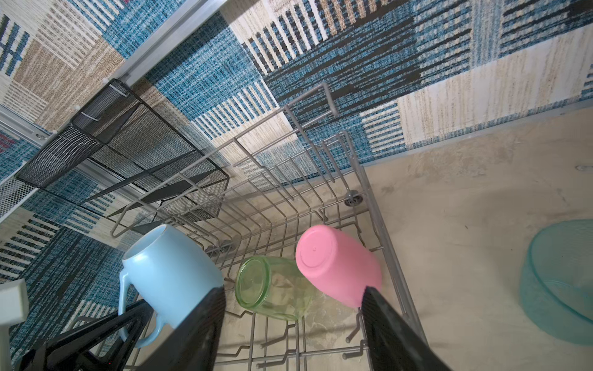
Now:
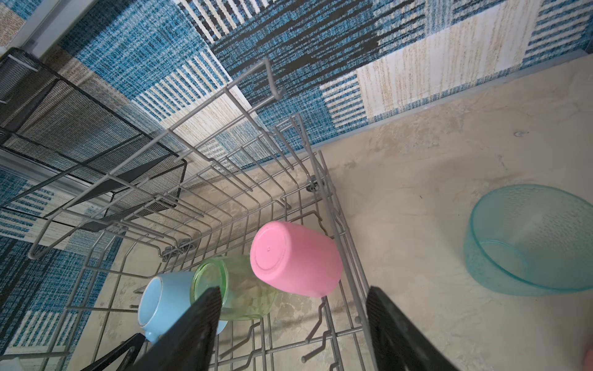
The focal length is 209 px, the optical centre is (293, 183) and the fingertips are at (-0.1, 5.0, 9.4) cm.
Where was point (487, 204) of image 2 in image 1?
[549, 238]
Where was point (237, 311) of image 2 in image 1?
[276, 308]
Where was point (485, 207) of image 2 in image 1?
[546, 241]
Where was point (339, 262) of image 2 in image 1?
[378, 276]
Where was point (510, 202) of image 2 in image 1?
[577, 238]
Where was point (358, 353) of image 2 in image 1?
out of view
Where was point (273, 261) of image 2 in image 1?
[319, 260]
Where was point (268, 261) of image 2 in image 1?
[314, 260]
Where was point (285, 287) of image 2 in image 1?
[326, 289]
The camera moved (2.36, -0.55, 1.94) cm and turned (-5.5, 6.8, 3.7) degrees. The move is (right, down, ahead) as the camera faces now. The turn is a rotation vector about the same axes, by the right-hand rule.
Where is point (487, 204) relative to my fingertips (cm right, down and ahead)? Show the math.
Same point in image 1: (549, 238)
Lens distortion: small
Corrected for the turn = (549, 238) rotated by (5.5, -6.8, -3.7) degrees = (493, 198)
Disparity in x = 493 − 487 = 6 px, too small to triangulate
Depth by eye ≈ 18.7 cm
Right of the camera ≈ 17.5 cm
Down from the camera ≈ 1.8 cm
Offset = (right, down, depth) − fingertips = (17.5, 1.8, 18.7) − (-0.1, 5.0, 9.4) = (17.6, -3.2, 9.3) cm
Is that point where the fingertips would close? no
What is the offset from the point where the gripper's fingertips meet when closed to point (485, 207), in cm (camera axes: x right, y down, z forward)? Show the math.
Same point in image 1: (546, 241)
Lens distortion: small
Corrected for the turn = (546, 241) rotated by (5.5, -6.8, -3.7) degrees = (491, 201)
Disparity in x = 491 − 485 = 6 px, too small to triangulate
Depth by eye ≈ 18.9 cm
Right of the camera ≈ 17.5 cm
Down from the camera ≈ 2.1 cm
Offset = (right, down, depth) − fingertips = (17.5, 2.1, 18.9) − (-0.1, 5.0, 9.4) = (17.6, -2.9, 9.5) cm
Is that point where the fingertips would close? no
